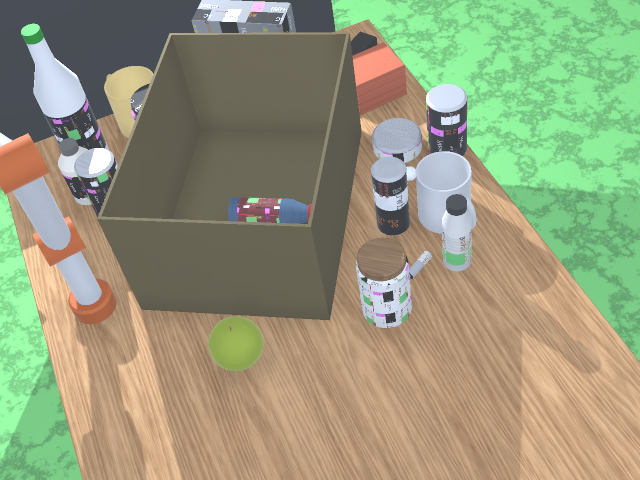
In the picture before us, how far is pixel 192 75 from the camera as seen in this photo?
1540 millimetres

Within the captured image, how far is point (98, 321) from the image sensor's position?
4.567 ft

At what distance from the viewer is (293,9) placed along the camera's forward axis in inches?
78.95

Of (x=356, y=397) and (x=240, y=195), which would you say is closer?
(x=356, y=397)

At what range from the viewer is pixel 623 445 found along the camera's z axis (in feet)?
3.84

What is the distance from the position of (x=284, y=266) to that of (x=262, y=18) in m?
0.47

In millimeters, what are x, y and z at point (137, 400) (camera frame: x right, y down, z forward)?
(-264, 233, 1303)

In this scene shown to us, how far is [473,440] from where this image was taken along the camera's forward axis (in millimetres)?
1200

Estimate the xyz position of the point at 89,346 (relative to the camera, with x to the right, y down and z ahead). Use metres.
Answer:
(-0.352, 0.163, 1.373)

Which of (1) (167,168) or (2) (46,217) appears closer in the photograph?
(2) (46,217)

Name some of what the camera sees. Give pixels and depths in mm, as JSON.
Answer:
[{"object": "bottle", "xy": [456, 234], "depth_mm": 1308}, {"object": "jar", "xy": [384, 282], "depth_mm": 1239}]

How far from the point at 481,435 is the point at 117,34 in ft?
3.79

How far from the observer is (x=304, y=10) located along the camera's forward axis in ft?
6.62

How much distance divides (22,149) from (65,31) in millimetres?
865

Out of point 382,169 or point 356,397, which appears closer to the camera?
point 356,397

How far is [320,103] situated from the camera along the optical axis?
1547 millimetres

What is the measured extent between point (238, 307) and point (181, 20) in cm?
81.0

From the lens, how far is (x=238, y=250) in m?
1.24
